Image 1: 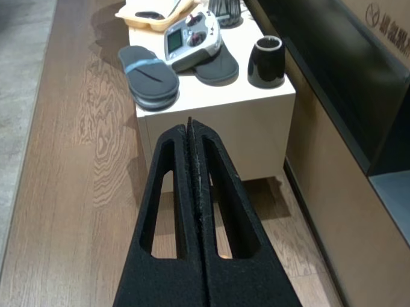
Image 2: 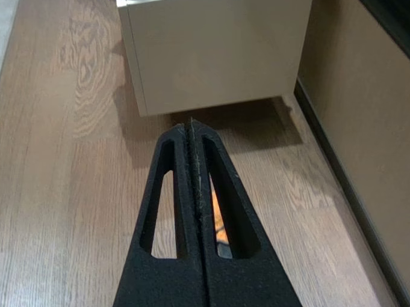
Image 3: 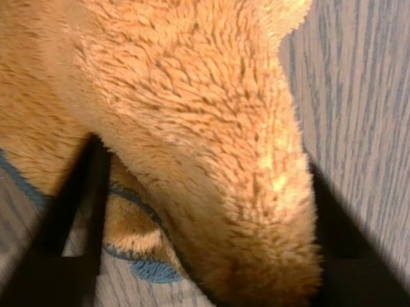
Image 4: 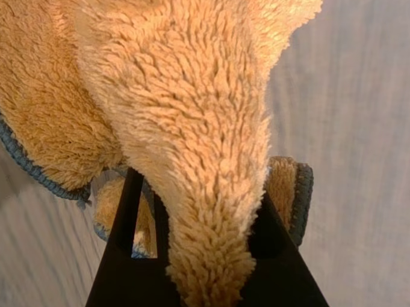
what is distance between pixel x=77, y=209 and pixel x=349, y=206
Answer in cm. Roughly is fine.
17
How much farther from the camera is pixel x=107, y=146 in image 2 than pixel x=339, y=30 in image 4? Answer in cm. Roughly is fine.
82
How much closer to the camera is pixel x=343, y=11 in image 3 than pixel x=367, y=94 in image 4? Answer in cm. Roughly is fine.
8
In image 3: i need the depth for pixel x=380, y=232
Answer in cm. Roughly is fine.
22
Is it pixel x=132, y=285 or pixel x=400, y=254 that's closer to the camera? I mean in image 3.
pixel x=132, y=285
